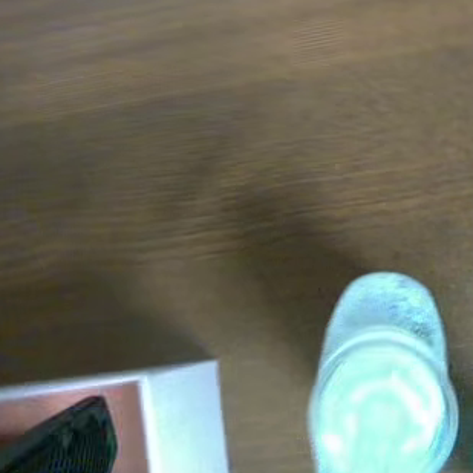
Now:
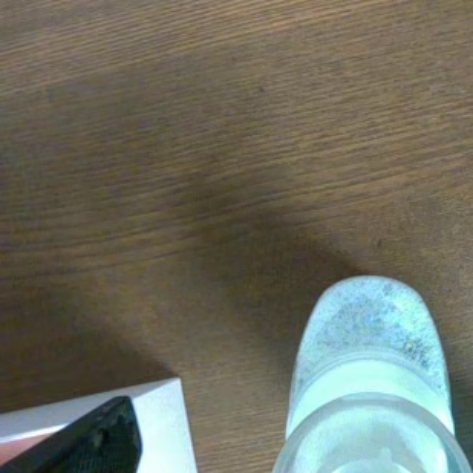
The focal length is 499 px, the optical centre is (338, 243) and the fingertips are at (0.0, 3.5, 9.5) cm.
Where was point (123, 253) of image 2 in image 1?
[175, 250]
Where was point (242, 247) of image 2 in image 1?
[279, 250]
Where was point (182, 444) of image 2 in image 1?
[214, 420]
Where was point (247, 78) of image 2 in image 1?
[293, 107]
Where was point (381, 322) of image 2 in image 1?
[397, 308]
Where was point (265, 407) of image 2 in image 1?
[288, 391]
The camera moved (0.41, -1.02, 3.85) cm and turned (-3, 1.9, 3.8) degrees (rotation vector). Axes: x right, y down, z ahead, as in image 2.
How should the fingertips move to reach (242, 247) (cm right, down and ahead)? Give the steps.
In image 1: (279, 250)
Lens distortion: small
Corrected for the turn = (279, 250) rotated by (3, -1.9, -3.8) degrees = (262, 228)
Parallax in x = 262 - 242 = 20 px
Pixels from centre = 262 - 338 = -76 px
Depth = (focal length * move right - pixels from centre * move ahead) / parallax = (499 * 0.41 - (-76) * 3.85) / 20 = (204.59 - (-292.6)) / 20 = 497.19 / 20 = 24.9 cm
Right of the camera = (x - centre x) * depth / focal length = (242 - 338) * 24.9 / 499 = -4.8 cm
Down from the camera = (y - centre y) * depth / focal length = (247 - 243) * 24.9 / 499 = 0.2 cm
From the fingertips = (right, down, depth) - fingertips = (-4.8, 0.2, 24.9) - (0.0, 3.5, 9.5) = (-4.8, -3.3, 15.4) cm
Would the fingertips close on that exact spot? no
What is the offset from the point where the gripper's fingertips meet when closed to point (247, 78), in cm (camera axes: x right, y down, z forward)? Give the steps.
In image 1: (293, 107)
Lens distortion: small, but the parallax is too slight for a reliable depth
Estimated depth ~ 26.3 cm
Right of the camera = (x - centre x) * depth / focal length = (247 - 338) * 26.3 / 499 = -4.8 cm
Down from the camera = (y - centre y) * depth / focal length = (78 - 243) * 26.3 / 499 = -8.7 cm
From the fingertips = (right, down, depth) - fingertips = (-4.8, -8.7, 26.3) - (0.0, 3.5, 9.5) = (-4.8, -12.2, 16.8) cm
Would the fingertips close on that exact spot? no
